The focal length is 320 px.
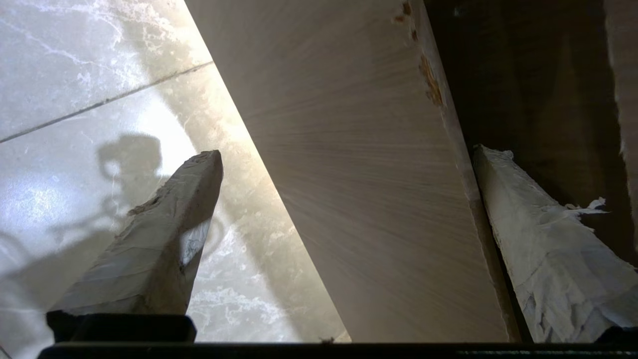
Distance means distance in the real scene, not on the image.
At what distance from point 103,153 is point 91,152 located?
0.014 meters

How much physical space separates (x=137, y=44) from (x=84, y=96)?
0.102 m

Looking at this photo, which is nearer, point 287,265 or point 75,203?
point 75,203

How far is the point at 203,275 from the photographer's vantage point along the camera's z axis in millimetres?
525

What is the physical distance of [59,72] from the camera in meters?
0.426

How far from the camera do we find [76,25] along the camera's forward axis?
0.429m

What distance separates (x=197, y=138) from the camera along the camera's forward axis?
503mm

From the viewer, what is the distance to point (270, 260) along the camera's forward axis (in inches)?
22.34

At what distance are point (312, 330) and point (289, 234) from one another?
0.191 metres

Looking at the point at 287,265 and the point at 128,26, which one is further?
the point at 287,265

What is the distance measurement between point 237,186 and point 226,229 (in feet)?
0.234

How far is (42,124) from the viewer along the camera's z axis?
42.4 cm

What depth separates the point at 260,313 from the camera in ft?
1.859

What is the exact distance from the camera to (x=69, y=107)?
0.434 metres

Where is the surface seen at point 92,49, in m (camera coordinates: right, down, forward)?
(-0.309, -0.181, 0.439)

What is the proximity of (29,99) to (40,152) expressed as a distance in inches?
2.69

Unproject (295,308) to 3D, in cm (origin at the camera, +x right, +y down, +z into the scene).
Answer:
(-4.4, 23.0, 59.3)

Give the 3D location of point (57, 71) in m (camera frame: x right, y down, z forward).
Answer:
(-0.346, -0.147, 0.425)

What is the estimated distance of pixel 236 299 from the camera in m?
0.547
